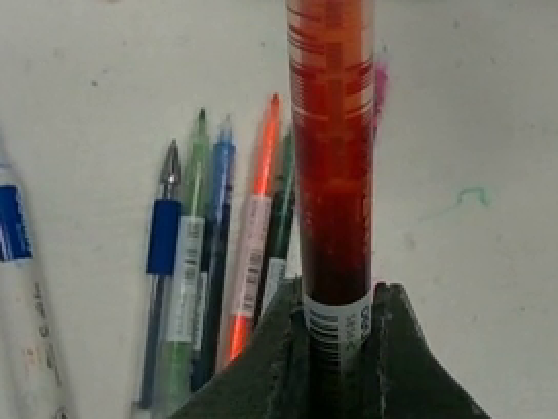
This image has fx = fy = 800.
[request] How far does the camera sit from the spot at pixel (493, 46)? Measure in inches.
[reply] 14.4 inches
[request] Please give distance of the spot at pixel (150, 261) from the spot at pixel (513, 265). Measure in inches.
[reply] 6.1 inches
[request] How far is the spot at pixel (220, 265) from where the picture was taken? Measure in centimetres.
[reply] 32.5 centimetres
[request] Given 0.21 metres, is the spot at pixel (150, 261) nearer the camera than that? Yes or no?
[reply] No
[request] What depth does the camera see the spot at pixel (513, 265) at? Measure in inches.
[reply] 13.7 inches
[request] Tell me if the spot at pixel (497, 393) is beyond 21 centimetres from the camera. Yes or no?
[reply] Yes
